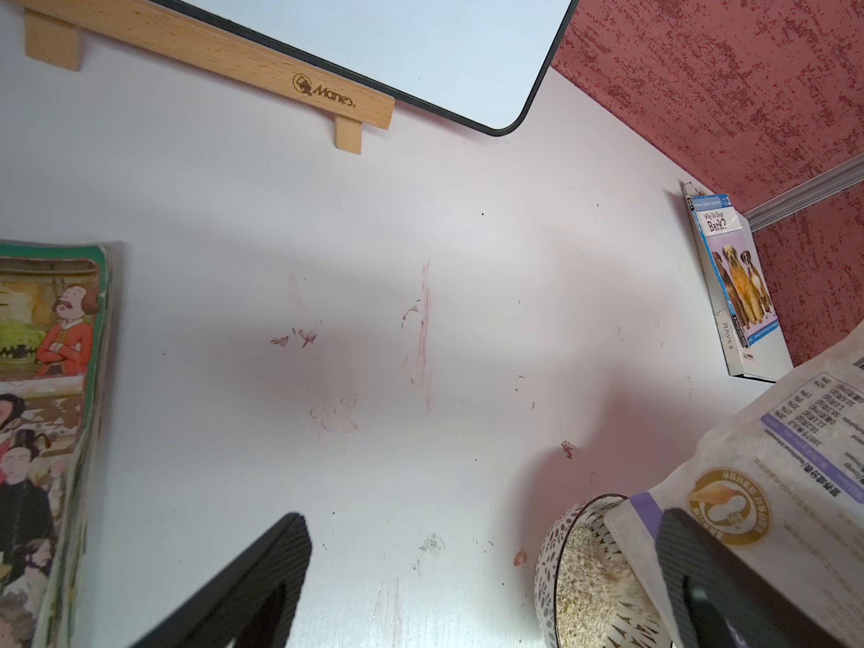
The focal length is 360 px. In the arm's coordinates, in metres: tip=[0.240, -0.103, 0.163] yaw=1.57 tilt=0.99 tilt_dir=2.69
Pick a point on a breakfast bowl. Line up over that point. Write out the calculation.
Breakfast bowl: at (543, 577)
Spot straight below the gripper: (341, 501)
Offset right in the image ≈ 0.120 m
Offset up in the image ≈ -0.043 m
Image right, in the arm's axes = (cos(yaw), sin(yaw)) = (cos(1.57), sin(1.57)) = (0.001, 1.000)
Image up, in the arm's axes = (-sin(yaw), cos(yaw)) = (-1.000, 0.001)
Move = offset right × image right + offset up × image up = 0.120 × (0.001, 1.000) + (-0.043) × (-1.000, 0.001) = (0.043, 0.120) m
Goal = tip + move = (0.240, -0.103) + (0.043, 0.120) = (0.283, 0.017) m
Length of the move = √(0.043² + 0.120²) = 0.127 m
Already lined up (within 0.02 m)? 0.127 ≥ 0.02, so no
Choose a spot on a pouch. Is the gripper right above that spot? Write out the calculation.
Pouch: at (844, 476)
Spot straight below the gripper: (341, 501)
Offset right in the image ≈ 0.209 m
Offset up in the image ≈ 0.011 m
Image right, in the arm's axes = (cos(yaw), sin(yaw)) = (cos(1.57), sin(1.57)) = (0.001, 1.000)
Image up, in the arm's axes = (-sin(yaw), cos(yaw)) = (-1.000, 0.001)
Move = offset right × image right + offset up × image up = 0.209 × (0.001, 1.000) + 0.011 × (-1.000, 0.001) = (-0.011, 0.209) m
Goal = tip + move = (0.240, -0.103) + (-0.011, 0.209) = (0.229, 0.106) m
Length of the move = √((-0.011)² + 0.209²) = 0.209 m
Lined up (within 0.02 m)? 0.209 ≥ 0.02, so no
